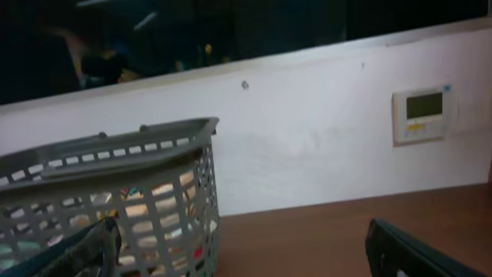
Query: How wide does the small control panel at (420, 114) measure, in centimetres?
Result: Somewhere near 12.8 cm.
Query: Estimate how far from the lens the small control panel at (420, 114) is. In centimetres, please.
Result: It's about 57.5 cm away.
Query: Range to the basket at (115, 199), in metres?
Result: Depth: 0.286 m.
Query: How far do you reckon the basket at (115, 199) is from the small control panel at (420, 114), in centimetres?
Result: The distance is about 64.2 cm.
